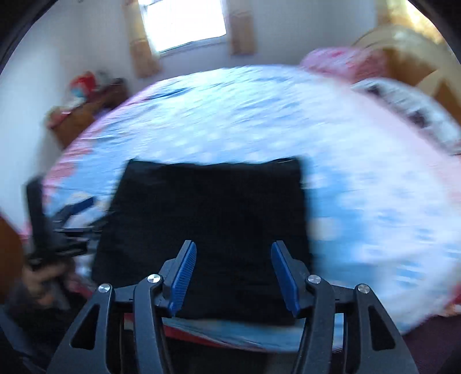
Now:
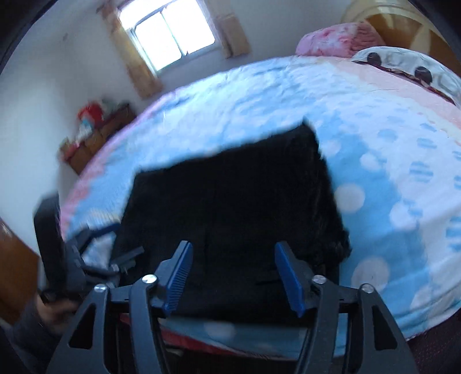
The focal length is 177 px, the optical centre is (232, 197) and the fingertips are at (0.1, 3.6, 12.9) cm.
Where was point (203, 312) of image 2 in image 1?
[196, 309]
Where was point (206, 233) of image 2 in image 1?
[198, 237]
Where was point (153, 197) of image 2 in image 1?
[144, 190]
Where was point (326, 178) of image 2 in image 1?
[304, 207]
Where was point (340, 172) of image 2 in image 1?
[319, 205]
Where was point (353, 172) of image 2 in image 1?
[331, 207]
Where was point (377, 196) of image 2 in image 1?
[347, 231]
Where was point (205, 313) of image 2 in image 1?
[197, 310]
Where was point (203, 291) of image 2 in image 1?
[196, 290]
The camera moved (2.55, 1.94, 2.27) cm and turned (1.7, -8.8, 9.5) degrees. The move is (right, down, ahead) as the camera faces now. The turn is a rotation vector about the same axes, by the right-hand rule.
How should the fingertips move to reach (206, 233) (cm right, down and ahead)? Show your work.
Match in image 1: (198, 237)
Lens distortion: small
With the camera's turn undone = (198, 237) rotated by (-1.7, 8.8, -9.5) degrees = (233, 245)
Parallax in x = 233 - 206 = 27 px
Pixels from centre = 233 - 232 = 1 px
Depth = (focal length · move right - pixels from centre · move ahead) / parallax = (177 · 2.55 - 1 · 2.27) / 27 = (451.35 - 2.27) / 27 = 449.08 / 27 = 16.6 cm
Right of the camera = (x - centre x) · depth / focal length = (206 - 232) · 16.6 / 177 = -2.4 cm
Down from the camera = (y - centre y) · depth / focal length = (233 - 197) · 16.6 / 177 = 3.4 cm
From the fingertips = (right, down, depth) - fingertips = (-2.4, 3.4, 16.6) - (0.1, 3.6, 12.9) = (-2.5, -0.2, 3.7) cm
Between the fingers? no
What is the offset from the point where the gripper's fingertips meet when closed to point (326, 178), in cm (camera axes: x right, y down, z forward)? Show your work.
Match in image 1: (304, 207)
Lens distortion: too large to triangulate
Depth ≈ 13.2 cm
Right of the camera ≈ 7.8 cm
Down from the camera ≈ -1.6 cm
From the fingertips = (right, down, depth) - fingertips = (7.8, -1.6, 13.2) - (0.1, 3.6, 12.9) = (7.7, -5.2, 0.3) cm
Between the fingers? no
